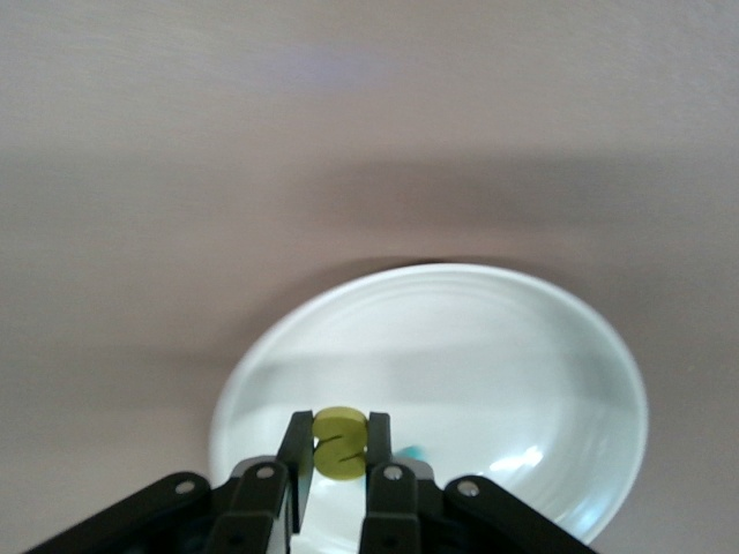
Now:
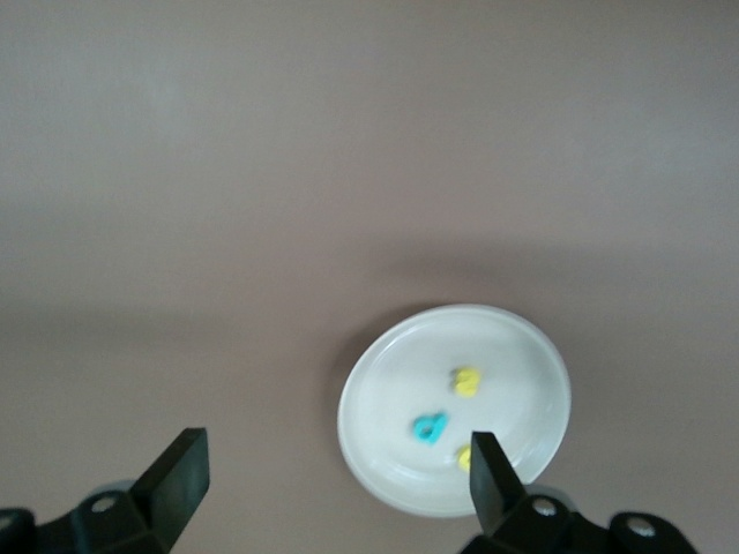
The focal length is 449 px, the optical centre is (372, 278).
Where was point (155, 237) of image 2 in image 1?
out of view
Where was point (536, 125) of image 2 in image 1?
out of view
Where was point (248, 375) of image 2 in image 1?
[65, 409]
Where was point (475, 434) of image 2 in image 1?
on the gripper
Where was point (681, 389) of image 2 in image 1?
out of view
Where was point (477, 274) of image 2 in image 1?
[454, 196]
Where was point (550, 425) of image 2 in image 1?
[604, 460]
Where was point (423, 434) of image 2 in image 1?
hidden
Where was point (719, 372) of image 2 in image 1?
out of view
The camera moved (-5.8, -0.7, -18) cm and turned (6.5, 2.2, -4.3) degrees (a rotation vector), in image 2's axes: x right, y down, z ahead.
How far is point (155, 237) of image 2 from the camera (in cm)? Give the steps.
In image 1: out of view, so can't triangulate
Depth ≈ 35.3 cm
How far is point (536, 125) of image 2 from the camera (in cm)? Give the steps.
In image 1: out of view, so can't triangulate
Depth ≈ 34.7 cm
